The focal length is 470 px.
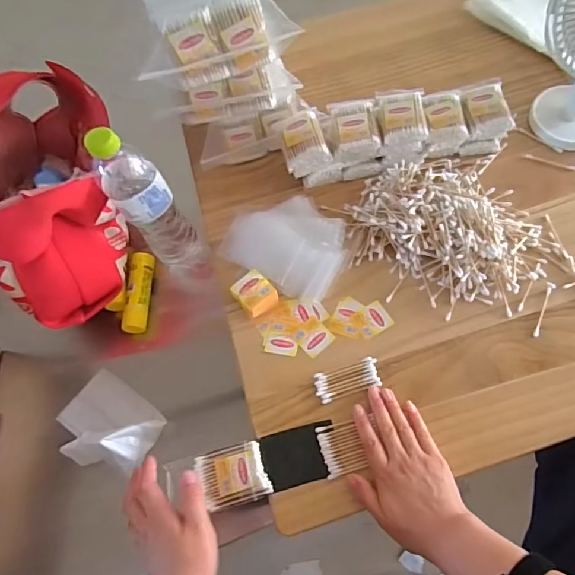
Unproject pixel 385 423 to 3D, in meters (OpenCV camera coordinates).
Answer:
(0.109, 0.151, 0.494)

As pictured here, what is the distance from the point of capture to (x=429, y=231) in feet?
1.91

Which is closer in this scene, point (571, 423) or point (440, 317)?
point (571, 423)

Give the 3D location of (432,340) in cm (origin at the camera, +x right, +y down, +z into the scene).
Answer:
(17.8, 6.6, 54.7)

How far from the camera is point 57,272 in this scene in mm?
616

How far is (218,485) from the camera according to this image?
0.51 meters

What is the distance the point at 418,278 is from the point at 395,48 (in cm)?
43.7

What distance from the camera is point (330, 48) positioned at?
809 mm

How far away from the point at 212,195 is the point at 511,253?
41.6 cm

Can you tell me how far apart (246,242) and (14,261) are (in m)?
0.26

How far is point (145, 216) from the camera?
23.86 inches

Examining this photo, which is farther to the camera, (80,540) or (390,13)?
(390,13)

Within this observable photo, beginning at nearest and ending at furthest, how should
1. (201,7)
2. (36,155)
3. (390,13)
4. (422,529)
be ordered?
1. (422,529)
2. (201,7)
3. (36,155)
4. (390,13)

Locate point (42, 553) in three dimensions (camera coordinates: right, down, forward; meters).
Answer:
(-0.316, 0.355, 0.652)

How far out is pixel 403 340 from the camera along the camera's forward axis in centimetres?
55.4

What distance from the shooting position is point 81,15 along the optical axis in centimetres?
194.8

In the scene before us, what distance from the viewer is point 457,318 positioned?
21.66 inches

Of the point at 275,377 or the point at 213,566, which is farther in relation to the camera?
the point at 275,377

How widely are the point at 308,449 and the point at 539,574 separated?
10.28 inches

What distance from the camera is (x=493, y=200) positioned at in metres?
0.61

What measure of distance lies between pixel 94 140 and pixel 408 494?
0.48 metres

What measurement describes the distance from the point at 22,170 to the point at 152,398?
35.2cm

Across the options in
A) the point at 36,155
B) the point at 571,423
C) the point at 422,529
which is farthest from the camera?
the point at 36,155
